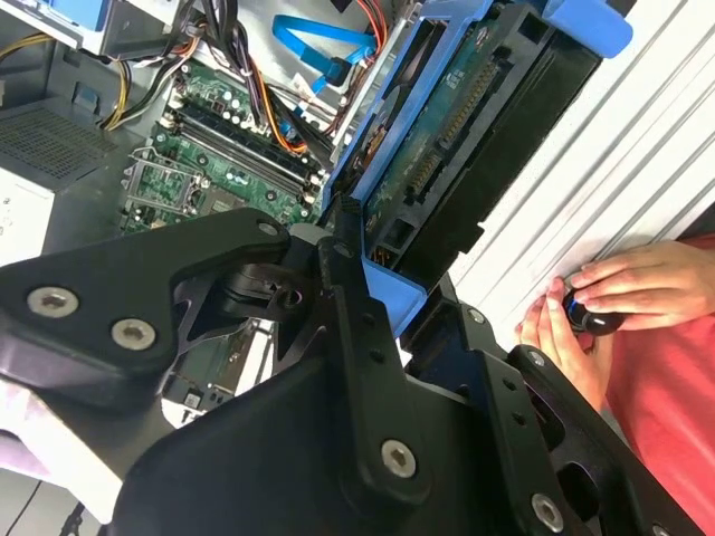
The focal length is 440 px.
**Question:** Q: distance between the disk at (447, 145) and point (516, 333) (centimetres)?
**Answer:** From the disk at (447, 145) to point (516, 333) it is 48.0 cm.

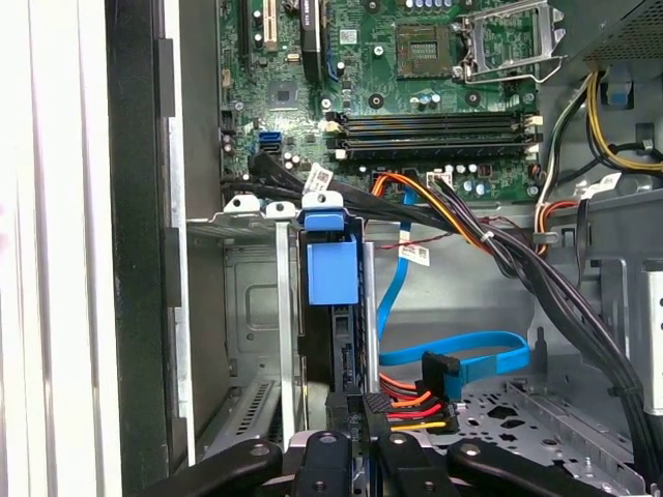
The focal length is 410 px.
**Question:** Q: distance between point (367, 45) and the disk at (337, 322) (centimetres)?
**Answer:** From point (367, 45) to the disk at (337, 322) it is 23.8 cm.

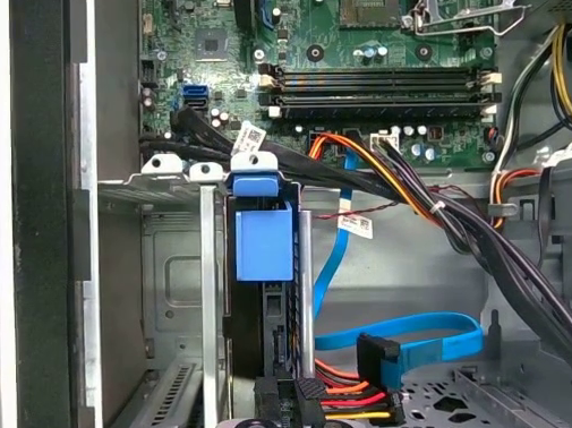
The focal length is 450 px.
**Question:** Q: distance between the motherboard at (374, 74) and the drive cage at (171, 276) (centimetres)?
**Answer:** From the motherboard at (374, 74) to the drive cage at (171, 276) it is 19.8 cm.

